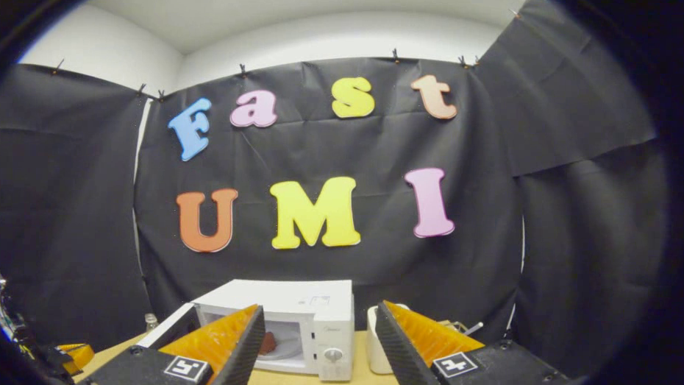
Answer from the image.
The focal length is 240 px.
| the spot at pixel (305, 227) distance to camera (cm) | 90 |
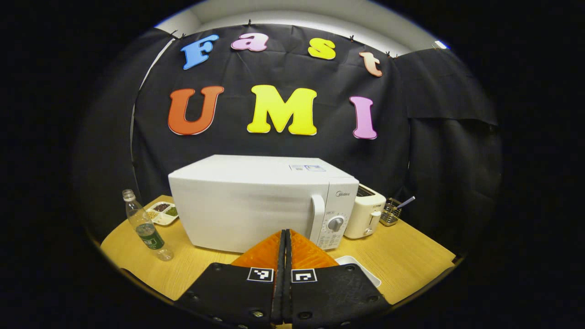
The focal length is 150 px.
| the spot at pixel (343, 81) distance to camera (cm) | 66 |
